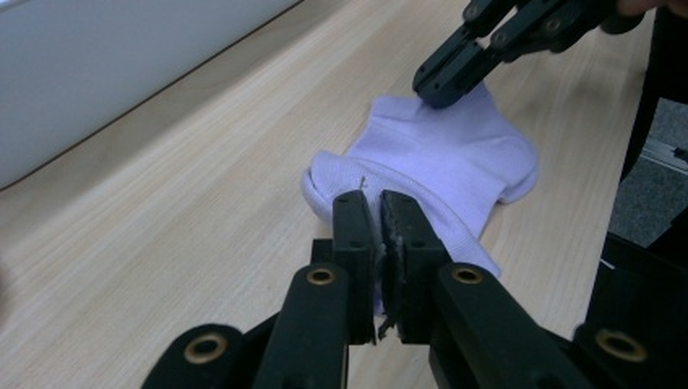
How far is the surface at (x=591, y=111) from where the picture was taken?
242 mm
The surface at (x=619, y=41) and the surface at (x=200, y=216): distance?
352 mm
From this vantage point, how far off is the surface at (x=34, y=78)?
159 mm
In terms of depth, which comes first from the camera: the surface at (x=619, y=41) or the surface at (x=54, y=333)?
the surface at (x=54, y=333)
